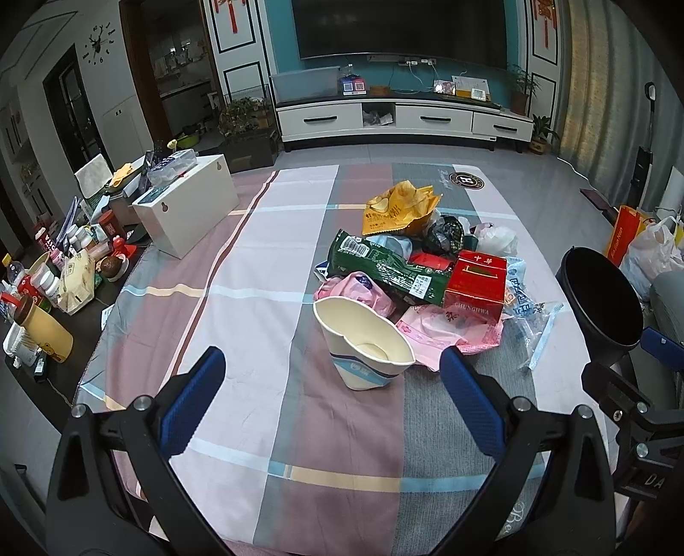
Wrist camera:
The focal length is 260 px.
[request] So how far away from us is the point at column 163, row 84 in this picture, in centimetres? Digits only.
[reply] 231.5
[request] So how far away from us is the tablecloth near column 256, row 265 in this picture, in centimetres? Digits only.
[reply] 38.2
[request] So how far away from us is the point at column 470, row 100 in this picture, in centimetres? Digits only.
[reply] 145.0
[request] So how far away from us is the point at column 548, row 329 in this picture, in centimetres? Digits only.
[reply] 22.8
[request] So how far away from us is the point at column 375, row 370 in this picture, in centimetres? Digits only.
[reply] 20.2
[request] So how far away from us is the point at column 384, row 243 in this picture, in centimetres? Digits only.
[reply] 29.8
